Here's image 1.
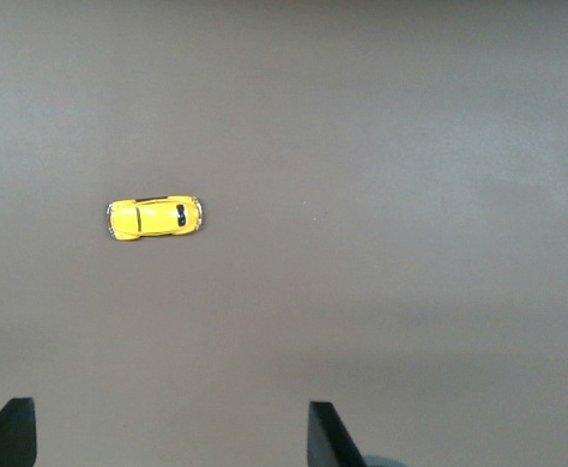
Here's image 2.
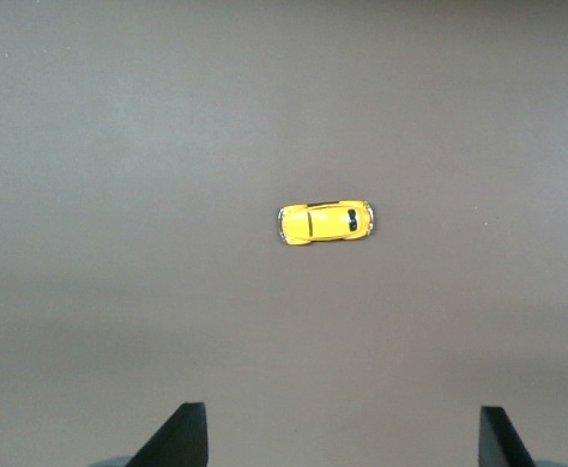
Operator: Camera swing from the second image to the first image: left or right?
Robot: right
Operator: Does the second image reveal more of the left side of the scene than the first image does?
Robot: yes
